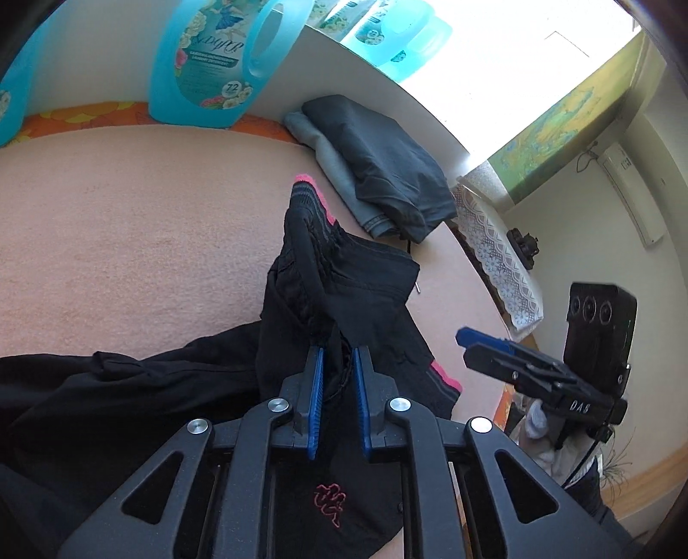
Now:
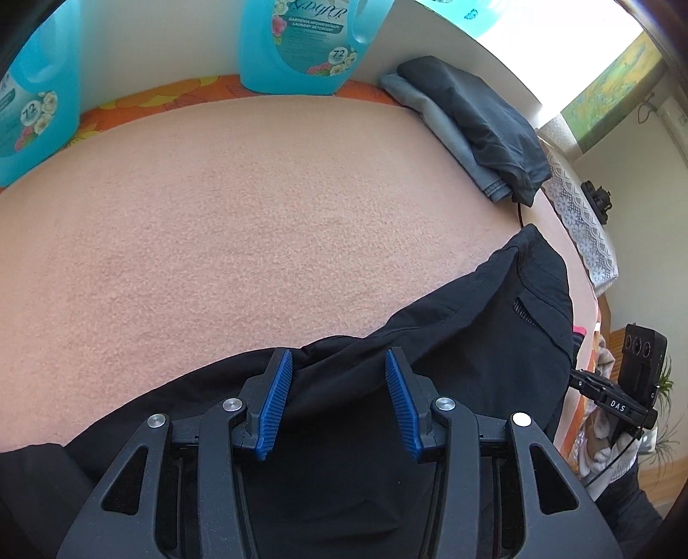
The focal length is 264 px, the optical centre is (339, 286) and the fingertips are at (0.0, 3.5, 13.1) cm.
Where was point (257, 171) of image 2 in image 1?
[120, 191]
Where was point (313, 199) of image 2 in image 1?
[154, 220]
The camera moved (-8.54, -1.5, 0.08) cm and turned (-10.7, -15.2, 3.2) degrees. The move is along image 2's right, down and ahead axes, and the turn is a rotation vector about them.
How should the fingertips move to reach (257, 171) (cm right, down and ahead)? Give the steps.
Match in image 1: (120, 191)
Lens distortion: too large to triangulate
Estimated depth: about 18.4 cm
Right of the camera: about -6.4 cm
Down from the camera: about -8.9 cm
From the fingertips = (right, down, depth) - fingertips = (-6.4, -8.9, 18.4) - (0.0, 3.5, 13.1) = (-6.4, -12.4, 5.3) cm
Between the fingers? no
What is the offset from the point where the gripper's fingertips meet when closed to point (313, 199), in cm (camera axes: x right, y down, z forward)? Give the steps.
Match in image 1: (154, 220)
Lens distortion: too large to triangulate
Estimated depth: about 19.2 cm
Right of the camera: about -2.0 cm
Down from the camera: about -6.6 cm
From the fingertips = (right, down, depth) - fingertips = (-2.0, -6.6, 19.2) - (0.0, 3.5, 13.1) = (-2.0, -10.1, 6.1) cm
Between the fingers? no
